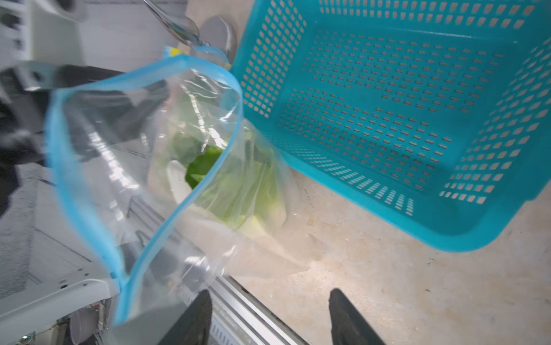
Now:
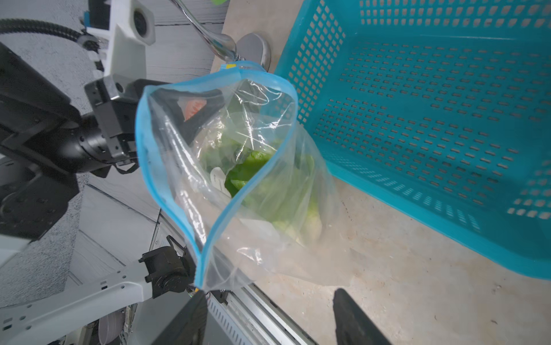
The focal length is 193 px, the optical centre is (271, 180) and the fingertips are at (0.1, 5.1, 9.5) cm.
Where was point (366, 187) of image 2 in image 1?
[320, 177]
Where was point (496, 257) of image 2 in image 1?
[420, 239]
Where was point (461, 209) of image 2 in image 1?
[404, 194]
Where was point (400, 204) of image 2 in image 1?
[348, 192]
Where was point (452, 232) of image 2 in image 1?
[387, 218]
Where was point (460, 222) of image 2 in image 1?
[396, 208]
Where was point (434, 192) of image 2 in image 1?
[382, 179]
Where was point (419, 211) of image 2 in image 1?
[361, 200]
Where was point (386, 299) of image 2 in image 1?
[342, 277]
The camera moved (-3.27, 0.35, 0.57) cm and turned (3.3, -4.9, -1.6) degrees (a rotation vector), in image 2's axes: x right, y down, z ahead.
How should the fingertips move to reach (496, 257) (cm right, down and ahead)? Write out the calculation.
Match in image 1: (420, 239)
Lens distortion: small
Corrected for the turn = (420, 239) rotated by (-3.3, 4.9, 1.6) degrees = (450, 261)
Disparity in x = 450 - 496 = -46 px
Pixels from centre = 450 - 271 = 179 px
Depth = (focal length · move right - pixels from centre · move ahead) / disparity = (193 · (-3.27) - 179 · 0.57) / (-46) = (-631.11 - 102.03) / (-46) = -733.14 / (-46) = 15.9 cm
Right of the camera ≈ 18.6 cm
Down from the camera ≈ 5.9 cm
From the fingertips = (right, down, depth) - fingertips = (18.6, 5.9, 15.9) - (0.1, 5.1, 9.5) = (18.5, 0.8, 6.4) cm
Is that point where the fingertips would close? no
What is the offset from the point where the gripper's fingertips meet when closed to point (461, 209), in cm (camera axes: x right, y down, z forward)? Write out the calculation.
Match in image 1: (404, 194)
Lens distortion: small
Corrected for the turn = (404, 194) rotated by (-3.3, 4.9, 1.6) degrees = (430, 211)
Disparity in x = 430 - 461 = -31 px
Pixels from centre = 430 - 271 = 159 px
Depth = (focal length · move right - pixels from centre · move ahead) / disparity = (193 · (-3.27) - 159 · 0.57) / (-31) = (-631.11 - 90.63) / (-31) = -721.74 / (-31) = 23.3 cm
Right of the camera ≈ 23.0 cm
Down from the camera ≈ 3.3 cm
From the fingertips = (right, down, depth) - fingertips = (23.0, 3.3, 23.3) - (0.1, 5.1, 9.5) = (22.9, -1.8, 13.8) cm
Is that point where the fingertips would close? no
